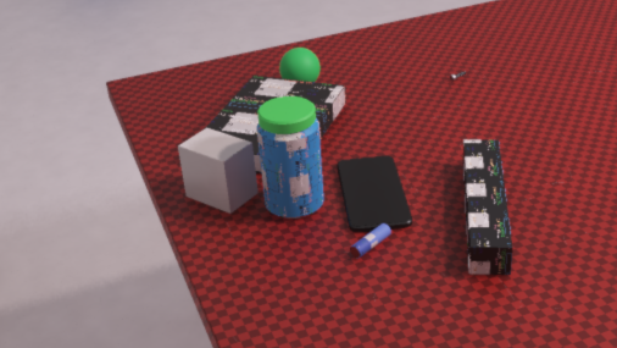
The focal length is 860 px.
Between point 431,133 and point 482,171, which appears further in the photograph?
point 431,133

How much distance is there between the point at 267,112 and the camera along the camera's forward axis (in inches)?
35.52

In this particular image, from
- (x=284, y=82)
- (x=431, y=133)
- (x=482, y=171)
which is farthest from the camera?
(x=284, y=82)

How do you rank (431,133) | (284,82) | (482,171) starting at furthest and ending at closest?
(284,82)
(431,133)
(482,171)

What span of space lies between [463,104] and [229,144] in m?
0.355

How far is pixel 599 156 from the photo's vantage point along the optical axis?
1.014 meters

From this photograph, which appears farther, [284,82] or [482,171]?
[284,82]

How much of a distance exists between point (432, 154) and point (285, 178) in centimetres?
21.8

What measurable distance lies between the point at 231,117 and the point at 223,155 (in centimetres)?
17.2

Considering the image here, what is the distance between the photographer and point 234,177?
0.952 meters

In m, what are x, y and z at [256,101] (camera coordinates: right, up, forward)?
(-0.068, 0.095, 1.136)

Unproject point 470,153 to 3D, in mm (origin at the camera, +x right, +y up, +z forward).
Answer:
(183, 24, 975)

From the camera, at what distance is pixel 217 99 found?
120.7 centimetres

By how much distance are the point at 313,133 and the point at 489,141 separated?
0.224m

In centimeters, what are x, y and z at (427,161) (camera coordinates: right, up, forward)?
(14.2, 1.5, 103.1)

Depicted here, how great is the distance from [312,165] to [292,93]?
25.3 centimetres

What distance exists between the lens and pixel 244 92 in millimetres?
1163

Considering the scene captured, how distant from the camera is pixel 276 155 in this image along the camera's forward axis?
0.903m

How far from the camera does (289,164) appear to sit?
0.905 meters

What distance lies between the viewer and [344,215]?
0.948 metres

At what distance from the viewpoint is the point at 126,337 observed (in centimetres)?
178.1

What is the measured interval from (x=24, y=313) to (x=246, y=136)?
3.370 ft
